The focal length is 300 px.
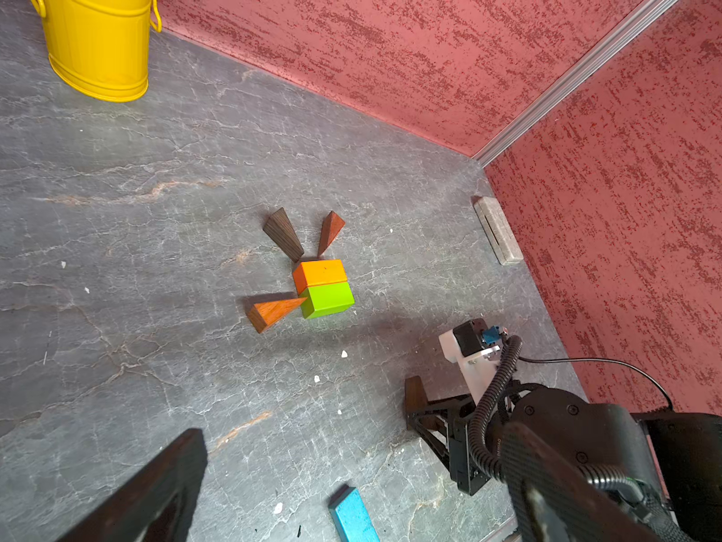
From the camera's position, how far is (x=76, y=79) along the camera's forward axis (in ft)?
1.062

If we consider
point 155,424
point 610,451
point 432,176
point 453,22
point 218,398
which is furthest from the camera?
point 432,176

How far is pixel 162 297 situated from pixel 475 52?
28.01 inches

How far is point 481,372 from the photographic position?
0.314m

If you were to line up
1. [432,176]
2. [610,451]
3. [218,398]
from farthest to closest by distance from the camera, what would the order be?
[432,176] > [218,398] > [610,451]

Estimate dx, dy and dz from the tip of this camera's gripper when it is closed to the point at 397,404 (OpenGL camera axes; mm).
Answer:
(49, -112, -303)

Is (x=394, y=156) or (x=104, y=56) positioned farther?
(x=394, y=156)

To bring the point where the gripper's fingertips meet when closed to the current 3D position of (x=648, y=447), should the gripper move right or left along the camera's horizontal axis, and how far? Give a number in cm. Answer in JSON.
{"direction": "right", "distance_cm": 18.5}

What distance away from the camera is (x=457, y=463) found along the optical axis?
298 millimetres

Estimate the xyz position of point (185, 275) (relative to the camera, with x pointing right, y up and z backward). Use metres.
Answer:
(-0.186, -0.005, -0.317)

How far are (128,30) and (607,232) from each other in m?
0.902

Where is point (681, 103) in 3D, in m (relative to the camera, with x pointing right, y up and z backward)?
(0.633, 0.310, -0.615)

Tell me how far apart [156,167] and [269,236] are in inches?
5.71

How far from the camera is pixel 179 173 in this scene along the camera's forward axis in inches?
14.24

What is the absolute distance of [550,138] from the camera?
31.72 inches

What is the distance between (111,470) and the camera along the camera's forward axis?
8.95 inches

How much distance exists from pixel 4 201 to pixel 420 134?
2.523 feet

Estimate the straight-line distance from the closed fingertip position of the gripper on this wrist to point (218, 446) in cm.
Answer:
23.8

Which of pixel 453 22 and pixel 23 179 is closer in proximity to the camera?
pixel 23 179

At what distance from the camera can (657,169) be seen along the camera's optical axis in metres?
0.640

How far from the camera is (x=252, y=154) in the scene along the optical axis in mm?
438

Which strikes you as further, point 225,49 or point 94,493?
point 225,49

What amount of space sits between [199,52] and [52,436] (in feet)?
1.628

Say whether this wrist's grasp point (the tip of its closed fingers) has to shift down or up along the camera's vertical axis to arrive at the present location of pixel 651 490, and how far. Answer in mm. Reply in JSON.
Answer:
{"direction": "down", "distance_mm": 71}

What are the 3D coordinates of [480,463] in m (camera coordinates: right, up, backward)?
(0.106, -0.161, -0.276)

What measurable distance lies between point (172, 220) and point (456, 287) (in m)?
0.473

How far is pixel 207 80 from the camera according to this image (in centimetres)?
44.8
